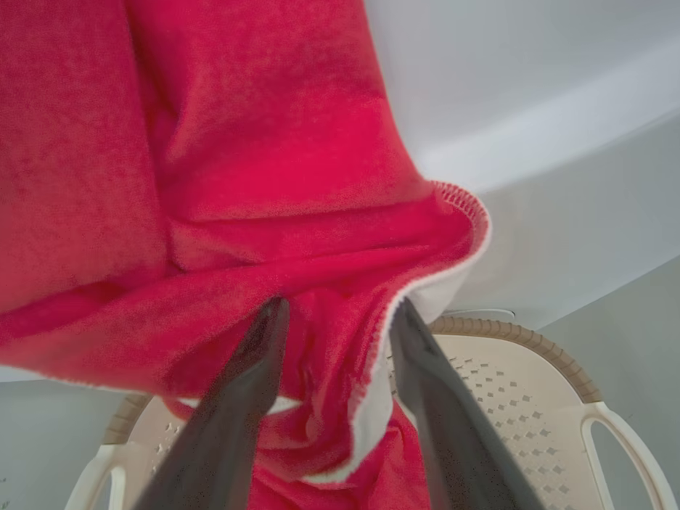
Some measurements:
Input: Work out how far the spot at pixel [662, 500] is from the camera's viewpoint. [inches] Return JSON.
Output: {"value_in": 6.8}
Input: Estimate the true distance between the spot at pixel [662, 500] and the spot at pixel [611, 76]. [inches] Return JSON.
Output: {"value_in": 8.5}
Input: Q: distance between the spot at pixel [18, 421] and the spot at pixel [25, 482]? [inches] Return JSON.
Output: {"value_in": 2.0}
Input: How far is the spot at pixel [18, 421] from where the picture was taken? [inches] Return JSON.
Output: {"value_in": 11.1}
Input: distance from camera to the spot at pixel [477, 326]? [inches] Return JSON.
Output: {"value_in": 10.4}
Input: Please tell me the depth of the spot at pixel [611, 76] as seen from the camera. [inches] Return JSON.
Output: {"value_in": 4.7}
